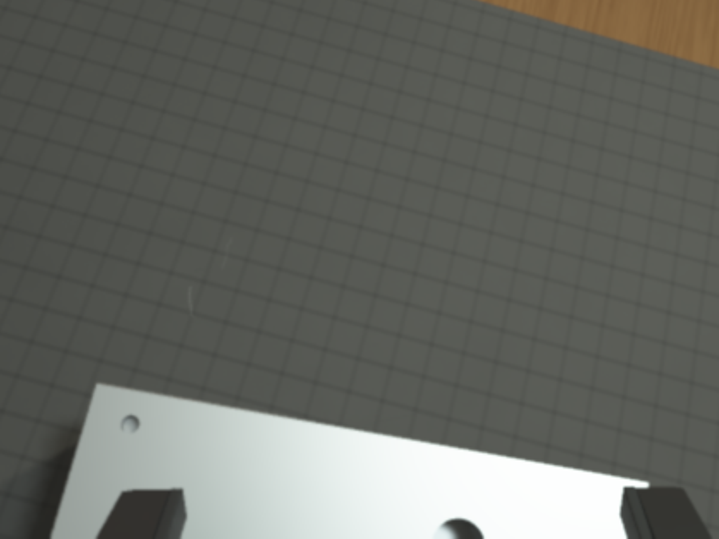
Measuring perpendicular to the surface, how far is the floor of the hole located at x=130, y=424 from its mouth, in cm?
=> 0.5 cm.
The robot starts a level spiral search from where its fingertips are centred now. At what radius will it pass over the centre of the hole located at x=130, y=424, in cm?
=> 6.8 cm.
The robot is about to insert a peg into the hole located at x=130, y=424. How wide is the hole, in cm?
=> 0.5 cm.
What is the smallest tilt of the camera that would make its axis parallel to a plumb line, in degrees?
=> 18 degrees.
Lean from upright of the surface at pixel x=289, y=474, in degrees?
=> 90 degrees.
